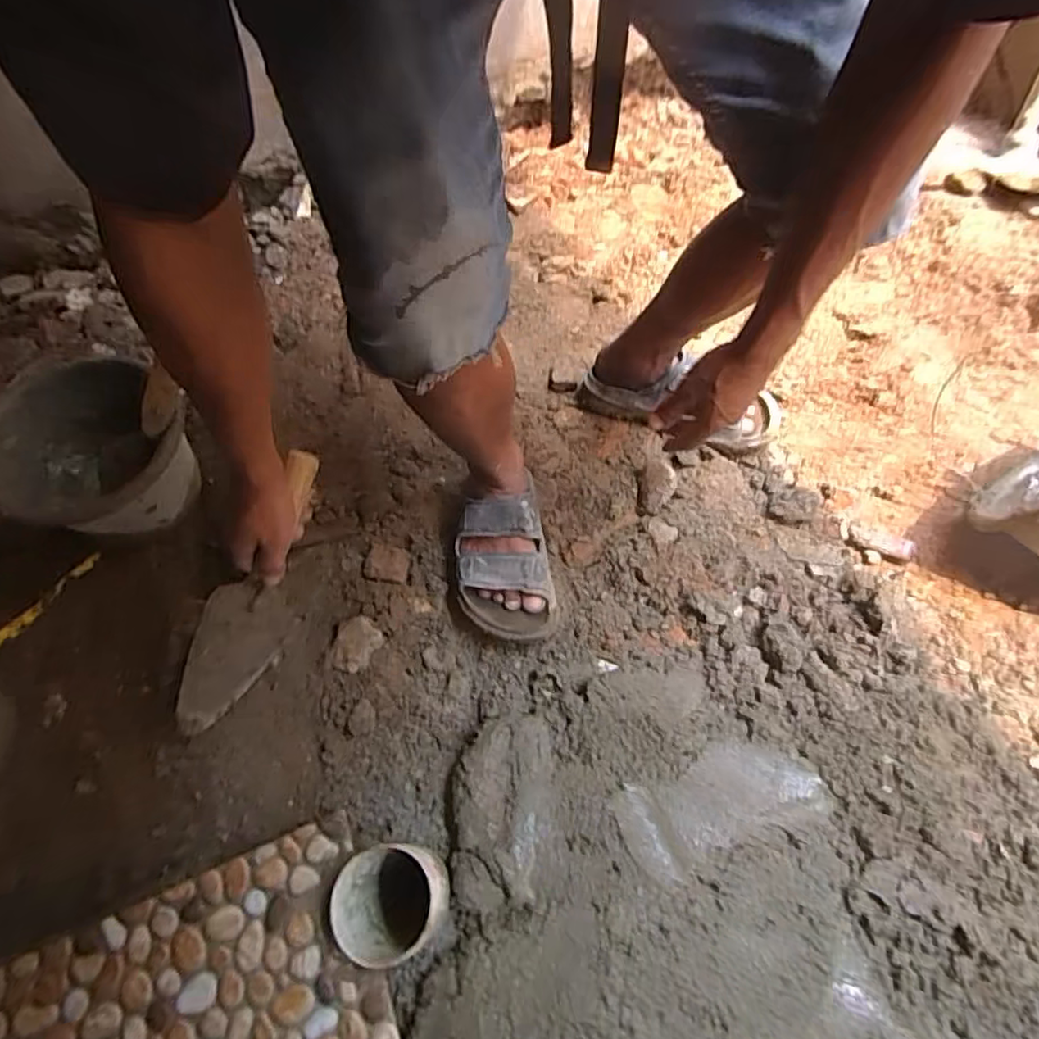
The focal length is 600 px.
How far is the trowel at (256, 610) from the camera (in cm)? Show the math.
Opposite edges: (318, 458), (181, 733)
True span ≈ 31.4 cm
Span in pixels = √((318 − 181)² + (733 − 458)²) = 307 px
Depth = focal length × true span ÷ span in pixels = 600 × 31.4 ÷ 307 = 61.4 cm
